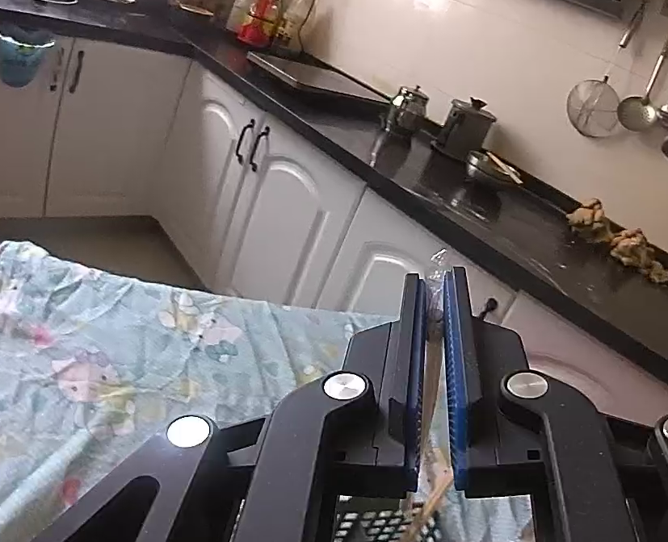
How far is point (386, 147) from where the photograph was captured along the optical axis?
115.9cm

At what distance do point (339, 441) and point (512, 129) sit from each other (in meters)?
1.418

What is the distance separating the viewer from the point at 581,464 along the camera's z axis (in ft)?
0.202

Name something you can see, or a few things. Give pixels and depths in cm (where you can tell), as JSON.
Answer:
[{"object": "black counter", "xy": [507, 215]}, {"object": "pale green cartoon cloth", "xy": [106, 387], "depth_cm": 50.7}]

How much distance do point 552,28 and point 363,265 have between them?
2.863 feet

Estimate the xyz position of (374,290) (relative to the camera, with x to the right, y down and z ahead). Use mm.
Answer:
(84, 42, 1055)

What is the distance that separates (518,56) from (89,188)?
1.411 m

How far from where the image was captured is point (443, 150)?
51.53 inches

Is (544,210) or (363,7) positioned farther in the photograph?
(363,7)

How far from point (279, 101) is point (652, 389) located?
1.021 m

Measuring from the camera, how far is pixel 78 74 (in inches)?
48.02

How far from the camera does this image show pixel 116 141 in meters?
1.449

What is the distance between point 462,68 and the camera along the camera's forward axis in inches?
55.36

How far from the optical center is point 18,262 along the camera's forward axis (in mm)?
574

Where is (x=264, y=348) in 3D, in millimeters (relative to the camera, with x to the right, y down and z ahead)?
(-96, 106, 672)

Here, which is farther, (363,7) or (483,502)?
(363,7)

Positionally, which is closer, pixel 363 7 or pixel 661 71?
pixel 661 71

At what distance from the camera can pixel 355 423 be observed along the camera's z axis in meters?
0.081
